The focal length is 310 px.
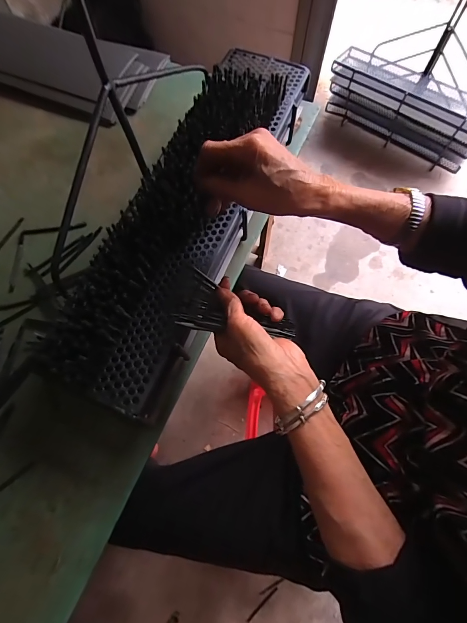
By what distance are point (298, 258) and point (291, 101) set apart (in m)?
0.697

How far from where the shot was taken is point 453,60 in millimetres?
1125

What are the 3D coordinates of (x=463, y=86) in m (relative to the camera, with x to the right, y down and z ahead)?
(0.866, -0.844, 1.182)

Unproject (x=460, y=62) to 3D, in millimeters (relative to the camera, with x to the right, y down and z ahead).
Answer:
(815, -894, 1129)

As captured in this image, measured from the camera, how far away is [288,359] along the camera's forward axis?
0.295 meters

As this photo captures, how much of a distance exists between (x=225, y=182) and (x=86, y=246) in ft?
1.022

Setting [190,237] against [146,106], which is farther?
[146,106]

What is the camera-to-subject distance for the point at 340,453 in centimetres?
27.4

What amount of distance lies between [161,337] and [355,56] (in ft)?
4.907

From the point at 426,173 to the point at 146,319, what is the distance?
1449mm

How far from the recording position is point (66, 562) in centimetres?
36.0

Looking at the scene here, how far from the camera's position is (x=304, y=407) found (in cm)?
27.8

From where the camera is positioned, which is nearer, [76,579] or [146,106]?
[76,579]

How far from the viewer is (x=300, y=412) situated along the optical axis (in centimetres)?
27.4

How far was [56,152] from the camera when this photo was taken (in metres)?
0.587

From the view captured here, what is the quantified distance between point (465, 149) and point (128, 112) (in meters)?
1.222

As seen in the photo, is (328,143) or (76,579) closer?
(76,579)

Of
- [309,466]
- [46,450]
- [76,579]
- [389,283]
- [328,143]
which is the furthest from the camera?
[328,143]

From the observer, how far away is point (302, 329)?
20.05 inches

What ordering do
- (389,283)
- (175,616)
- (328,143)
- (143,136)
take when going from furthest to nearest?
(328,143)
(389,283)
(175,616)
(143,136)

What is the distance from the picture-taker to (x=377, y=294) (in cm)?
114.8

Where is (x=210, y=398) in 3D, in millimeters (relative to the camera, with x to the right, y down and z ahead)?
(-74, 277, 1005)

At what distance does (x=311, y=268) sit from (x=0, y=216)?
37.42 inches
